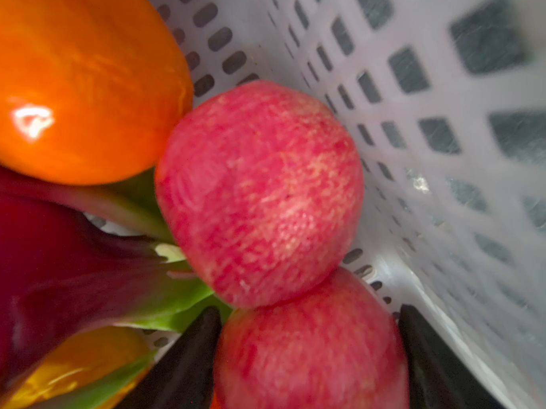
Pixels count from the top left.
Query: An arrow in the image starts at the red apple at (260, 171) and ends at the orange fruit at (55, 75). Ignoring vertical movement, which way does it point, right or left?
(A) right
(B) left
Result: (B)
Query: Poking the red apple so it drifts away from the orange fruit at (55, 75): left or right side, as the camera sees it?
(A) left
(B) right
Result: (A)
